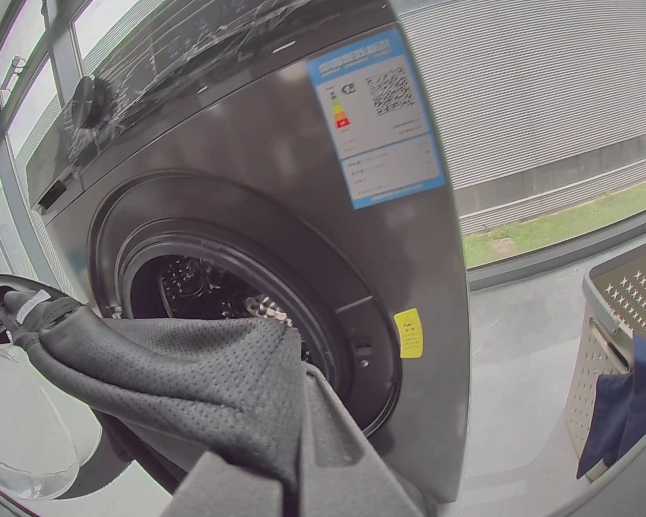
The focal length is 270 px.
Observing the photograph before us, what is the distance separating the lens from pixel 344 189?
0.192 m

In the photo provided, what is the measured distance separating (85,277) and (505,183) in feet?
4.091

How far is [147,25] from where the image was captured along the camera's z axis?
0.498 ft

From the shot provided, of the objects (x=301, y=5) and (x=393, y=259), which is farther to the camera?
(x=393, y=259)

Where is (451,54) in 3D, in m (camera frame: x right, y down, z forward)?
(0.464, -0.668, 0.711)

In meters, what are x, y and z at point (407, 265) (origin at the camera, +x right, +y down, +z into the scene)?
(0.067, 0.006, 0.209)

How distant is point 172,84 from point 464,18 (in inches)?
40.39

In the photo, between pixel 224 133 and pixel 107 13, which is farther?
pixel 107 13

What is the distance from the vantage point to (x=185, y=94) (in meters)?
0.174

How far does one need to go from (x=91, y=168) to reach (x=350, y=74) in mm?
304

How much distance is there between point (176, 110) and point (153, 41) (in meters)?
0.073

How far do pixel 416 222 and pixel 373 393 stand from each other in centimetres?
20.1

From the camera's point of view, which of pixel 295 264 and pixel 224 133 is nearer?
pixel 224 133

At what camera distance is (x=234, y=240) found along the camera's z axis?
9.62 inches

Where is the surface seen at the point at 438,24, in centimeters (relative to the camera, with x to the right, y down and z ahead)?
(42.8, -76.8, 66.7)

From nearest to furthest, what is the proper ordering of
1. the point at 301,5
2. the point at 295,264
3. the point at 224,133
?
the point at 301,5, the point at 224,133, the point at 295,264

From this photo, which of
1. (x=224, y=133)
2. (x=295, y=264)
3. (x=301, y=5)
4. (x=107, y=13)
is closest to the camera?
(x=301, y=5)

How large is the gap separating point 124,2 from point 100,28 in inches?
8.81

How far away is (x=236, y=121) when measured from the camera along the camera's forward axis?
18.2 centimetres

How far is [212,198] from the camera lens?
22.3 cm

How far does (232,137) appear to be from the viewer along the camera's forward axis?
7.42 inches

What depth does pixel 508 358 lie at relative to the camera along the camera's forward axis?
0.673 m

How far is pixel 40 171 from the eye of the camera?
10.01 inches
